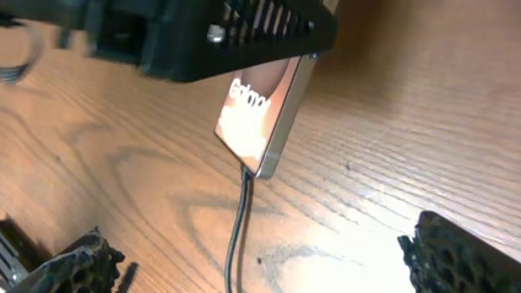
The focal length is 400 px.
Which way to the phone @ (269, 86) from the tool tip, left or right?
Right.
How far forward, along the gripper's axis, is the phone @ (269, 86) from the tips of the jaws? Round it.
5 inches.
